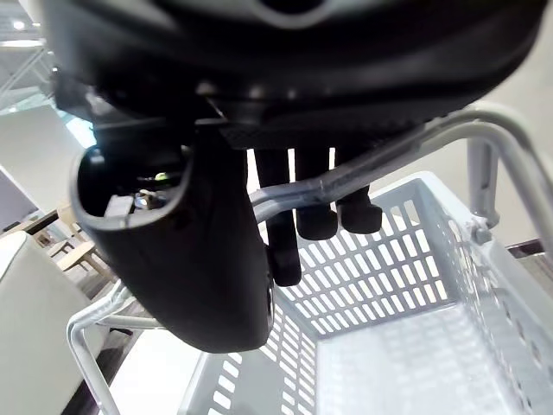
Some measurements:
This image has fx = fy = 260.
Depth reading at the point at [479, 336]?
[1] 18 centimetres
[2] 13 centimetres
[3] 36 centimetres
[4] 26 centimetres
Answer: 4
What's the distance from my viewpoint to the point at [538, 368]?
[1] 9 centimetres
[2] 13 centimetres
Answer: 2
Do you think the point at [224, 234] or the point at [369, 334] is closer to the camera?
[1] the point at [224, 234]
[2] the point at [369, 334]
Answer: 1
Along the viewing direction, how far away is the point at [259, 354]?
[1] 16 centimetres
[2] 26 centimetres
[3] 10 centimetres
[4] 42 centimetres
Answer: 2
